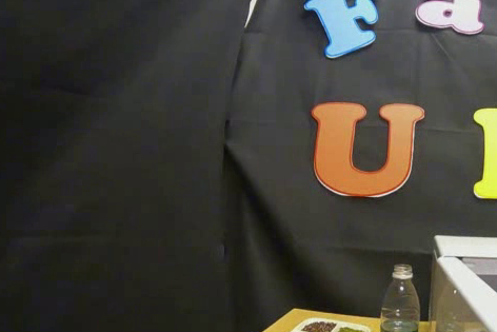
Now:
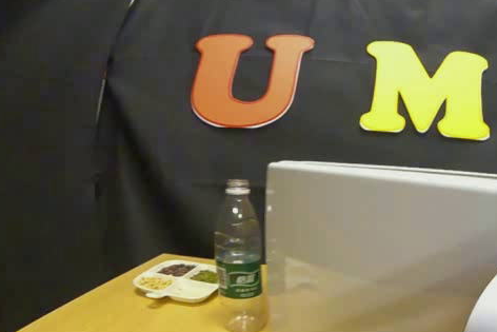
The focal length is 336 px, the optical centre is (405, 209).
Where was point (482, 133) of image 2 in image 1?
out of view
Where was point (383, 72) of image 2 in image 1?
[491, 140]
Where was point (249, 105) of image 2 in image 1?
[370, 175]
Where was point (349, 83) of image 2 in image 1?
[460, 152]
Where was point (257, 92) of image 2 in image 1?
[377, 162]
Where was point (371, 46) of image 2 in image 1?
[477, 115]
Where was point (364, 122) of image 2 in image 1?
[477, 191]
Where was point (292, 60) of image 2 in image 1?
[406, 130]
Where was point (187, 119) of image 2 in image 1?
[312, 187]
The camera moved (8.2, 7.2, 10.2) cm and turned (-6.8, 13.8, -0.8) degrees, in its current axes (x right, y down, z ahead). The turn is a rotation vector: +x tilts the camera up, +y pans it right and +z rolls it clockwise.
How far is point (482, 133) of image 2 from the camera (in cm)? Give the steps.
In image 1: out of view, so can't triangulate
Depth ≈ 84.6 cm
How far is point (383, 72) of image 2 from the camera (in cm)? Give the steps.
In image 1: (491, 140)
Lens distortion: too large to triangulate
Depth ≈ 78.3 cm
